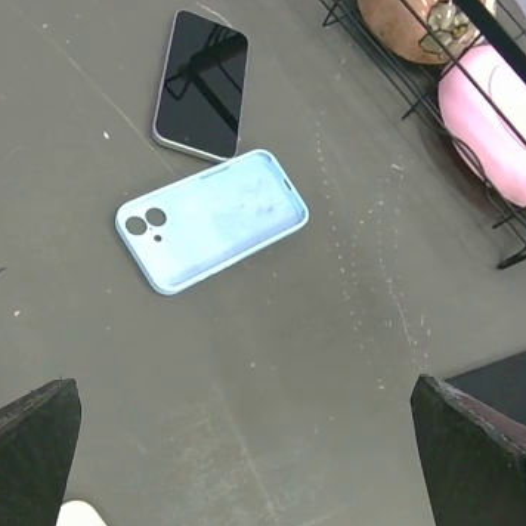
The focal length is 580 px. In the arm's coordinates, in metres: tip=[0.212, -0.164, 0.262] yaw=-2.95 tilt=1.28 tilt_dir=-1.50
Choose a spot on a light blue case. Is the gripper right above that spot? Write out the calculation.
Light blue case: pixel (229, 210)
Going straight down, the gripper lands at: (106, 487)
Offset right in the image ≈ 0.078 m
Offset up in the image ≈ 0.216 m
Image right, in the arm's axes = (cos(yaw), sin(yaw)) = (cos(-2.95), sin(-2.95)) = (-0.982, -0.190)
Image up, in the arm's axes = (-sin(yaw), cos(yaw)) = (0.190, -0.982)
Move = offset right × image right + offset up × image up = 0.078 × (-0.982, -0.190) + 0.216 × (0.190, -0.982) = (-0.036, -0.227) m
Target = tip + move = (0.212, -0.164) + (-0.036, -0.227) = (0.176, -0.391) m
Distance to move = √((-0.036)² + (-0.227)²) = 0.230 m
Lined up (within 0.02 m)? 0.230 ≥ 0.02, so no
